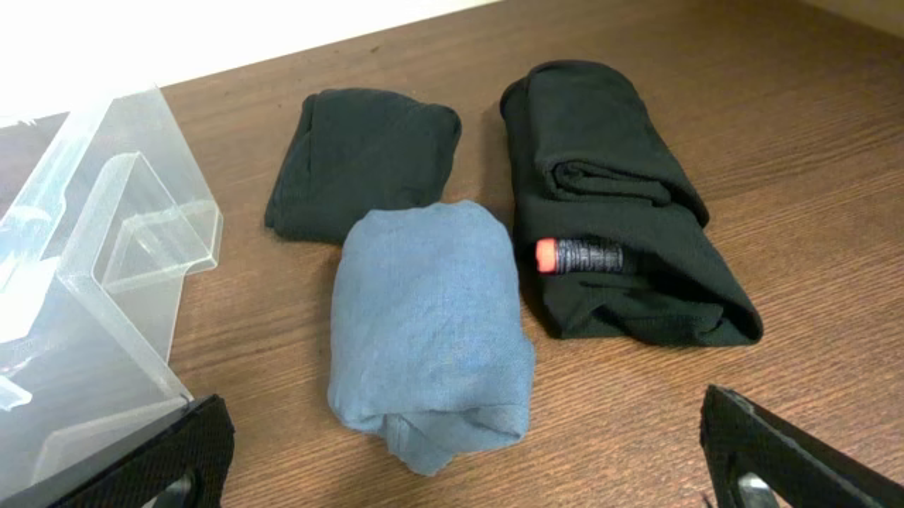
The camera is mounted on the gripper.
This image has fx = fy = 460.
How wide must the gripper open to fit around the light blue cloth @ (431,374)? 9.0cm
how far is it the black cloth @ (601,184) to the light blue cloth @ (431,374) 14.8cm
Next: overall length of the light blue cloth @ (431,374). 12.8cm
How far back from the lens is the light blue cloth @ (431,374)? 18.2cm
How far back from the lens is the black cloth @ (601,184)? 25.8cm
